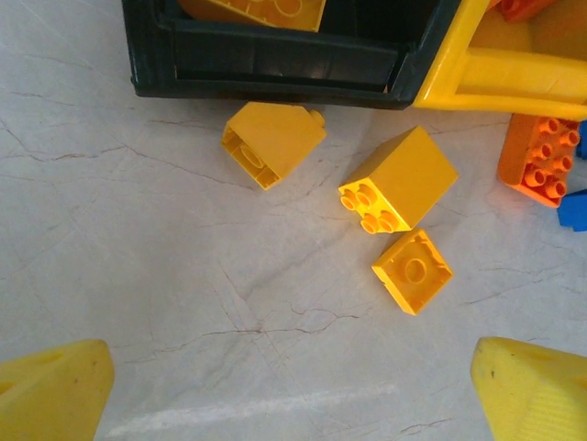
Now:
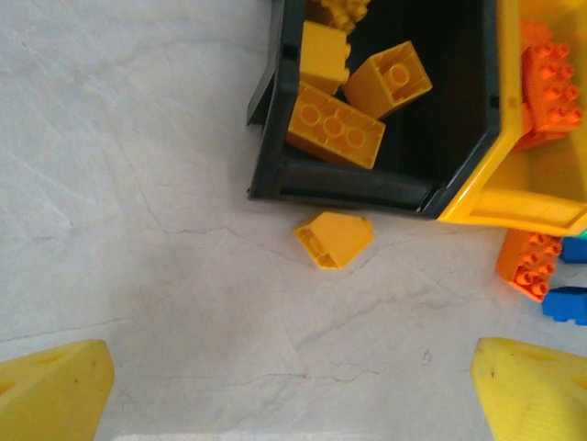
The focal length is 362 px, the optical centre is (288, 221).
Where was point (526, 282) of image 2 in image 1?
[538, 183]
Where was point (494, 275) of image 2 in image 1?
[497, 178]
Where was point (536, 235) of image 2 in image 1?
[546, 121]
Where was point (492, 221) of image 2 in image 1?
[488, 102]
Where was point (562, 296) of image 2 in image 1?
[584, 198]
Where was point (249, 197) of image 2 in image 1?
[137, 91]
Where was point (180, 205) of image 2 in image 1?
[54, 121]
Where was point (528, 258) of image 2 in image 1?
[539, 152]
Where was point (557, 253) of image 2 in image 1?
[574, 142]
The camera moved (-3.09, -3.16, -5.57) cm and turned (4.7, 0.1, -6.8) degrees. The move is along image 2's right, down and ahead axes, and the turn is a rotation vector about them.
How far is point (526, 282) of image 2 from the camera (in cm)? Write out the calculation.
In image 1: (538, 183)
Lens distortion: small
Corrected for the turn = (538, 183) rotated by (-4.7, -0.1, 6.8) degrees = (538, 242)
Disparity in y = 242 - 282 = -40 px
Pixels from centre = 242 - 221 = 21 px
Depth = (focal length * move down - pixels from centre * move ahead) / disparity = (362 * (-3.16) - 21 * (-5.57)) / (-40) = (-1143.92 - (-116.97)) / (-40) = -1026.95 / (-40) = 25.7 cm
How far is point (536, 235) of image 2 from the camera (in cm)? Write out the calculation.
In image 1: (546, 121)
Lens distortion: small
Corrected for the turn = (546, 121) rotated by (-4.7, -0.1, 6.8) degrees = (549, 183)
Disparity in y = 183 - 235 = -52 px
Pixels from centre = 183 - 221 = -38 px
Depth = (focal length * move down - pixels from centre * move ahead) / disparity = (362 * (-3.16) - (-38) * (-5.57)) / (-52) = (-1143.92 - 211.66) / (-52) = -1355.58 / (-52) = 26.1 cm
